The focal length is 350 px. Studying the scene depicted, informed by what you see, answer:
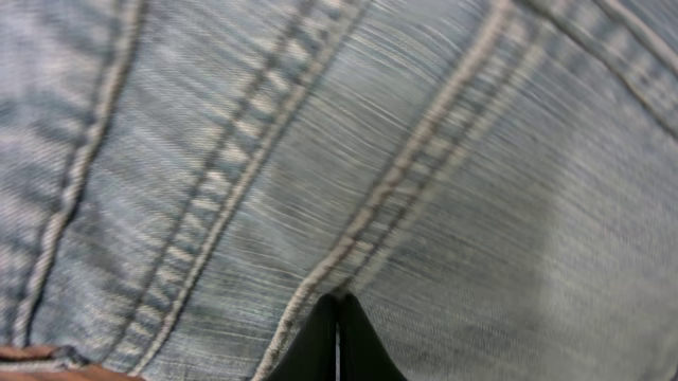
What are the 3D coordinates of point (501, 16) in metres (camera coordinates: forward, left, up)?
(0.078, -0.037, 0.040)

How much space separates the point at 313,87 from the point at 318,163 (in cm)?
1.8

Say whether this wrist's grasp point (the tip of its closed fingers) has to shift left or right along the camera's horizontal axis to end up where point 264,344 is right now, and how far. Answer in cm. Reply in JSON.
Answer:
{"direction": "left", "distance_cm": 2.1}

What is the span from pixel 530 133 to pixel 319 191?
56 mm

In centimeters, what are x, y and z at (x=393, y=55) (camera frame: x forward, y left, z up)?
(7.9, -1.2, 3.1)

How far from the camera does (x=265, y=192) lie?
86mm

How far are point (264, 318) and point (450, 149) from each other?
0.068 metres

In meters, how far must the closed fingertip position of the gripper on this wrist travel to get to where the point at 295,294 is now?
0.013

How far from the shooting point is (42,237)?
0.084m

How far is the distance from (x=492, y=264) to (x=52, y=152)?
0.379ft

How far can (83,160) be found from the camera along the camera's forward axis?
80 mm

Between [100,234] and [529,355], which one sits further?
[529,355]

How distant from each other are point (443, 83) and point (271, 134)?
43 mm

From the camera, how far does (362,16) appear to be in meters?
0.076

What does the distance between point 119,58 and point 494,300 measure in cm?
11.6

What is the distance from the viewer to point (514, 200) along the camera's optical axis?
0.093m

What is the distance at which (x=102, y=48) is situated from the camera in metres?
0.073

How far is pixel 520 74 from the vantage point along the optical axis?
0.271 ft

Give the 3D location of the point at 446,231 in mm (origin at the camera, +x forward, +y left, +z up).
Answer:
(94, -29, -11)

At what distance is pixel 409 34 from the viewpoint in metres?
0.078

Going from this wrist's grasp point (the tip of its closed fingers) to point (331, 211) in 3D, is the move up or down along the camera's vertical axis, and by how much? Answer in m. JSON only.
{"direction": "up", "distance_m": 0.029}

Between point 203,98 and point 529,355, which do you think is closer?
point 203,98

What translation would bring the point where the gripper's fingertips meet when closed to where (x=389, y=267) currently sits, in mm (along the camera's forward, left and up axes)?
(0, -15, 13)

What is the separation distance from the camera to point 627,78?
8.5 cm

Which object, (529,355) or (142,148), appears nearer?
(142,148)
